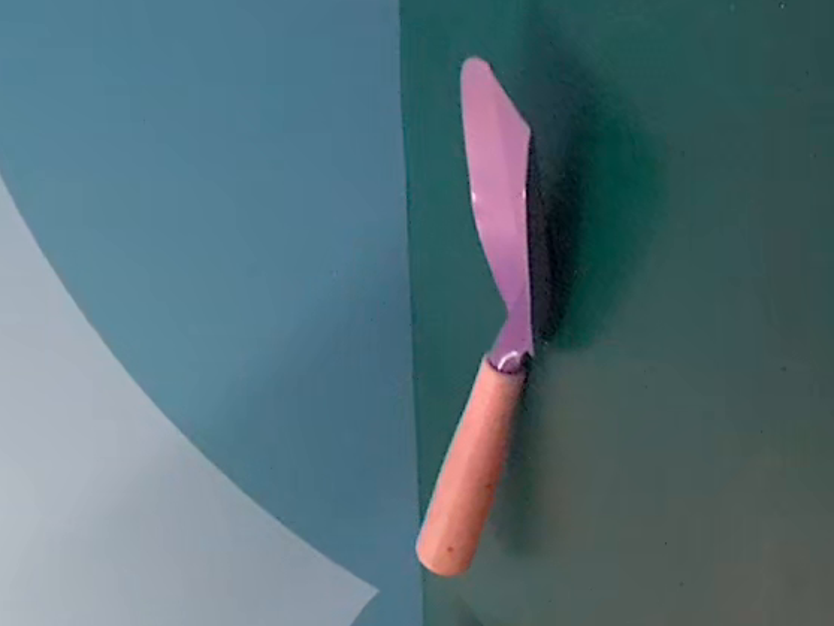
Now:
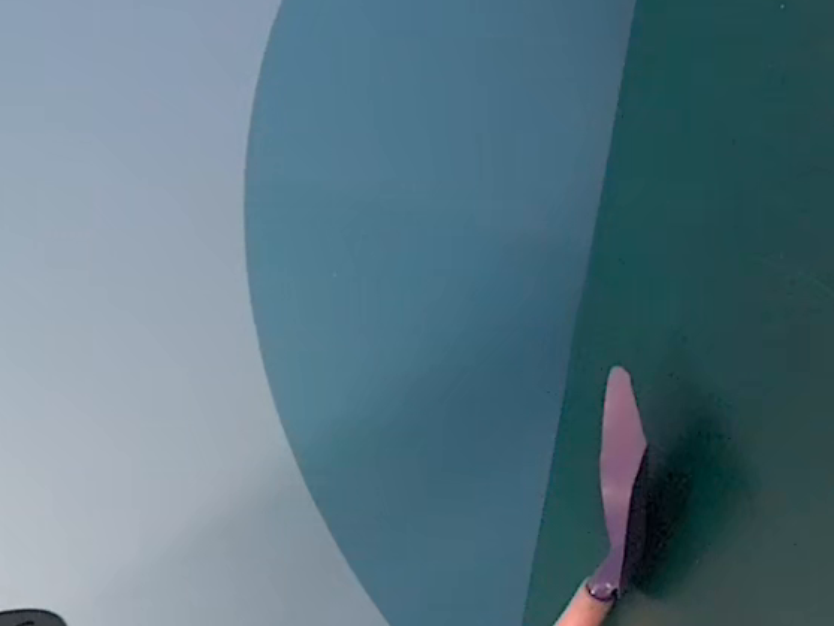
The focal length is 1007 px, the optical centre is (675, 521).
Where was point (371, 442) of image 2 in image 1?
[184, 291]
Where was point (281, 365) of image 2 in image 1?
[45, 213]
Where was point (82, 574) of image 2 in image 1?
out of view
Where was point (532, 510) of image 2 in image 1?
[397, 337]
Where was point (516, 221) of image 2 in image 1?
out of view
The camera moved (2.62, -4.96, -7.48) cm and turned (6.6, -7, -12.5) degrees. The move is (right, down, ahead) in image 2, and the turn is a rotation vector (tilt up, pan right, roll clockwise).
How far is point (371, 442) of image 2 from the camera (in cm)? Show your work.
Same point in image 1: (184, 291)
Lens distortion: small, but non-square pixels can throw off triangulation
Depth ≈ 65.1 cm
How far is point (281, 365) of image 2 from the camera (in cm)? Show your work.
Same point in image 1: (45, 213)
Lens distortion: small, but non-square pixels can throw off triangulation
Depth ≈ 62.3 cm
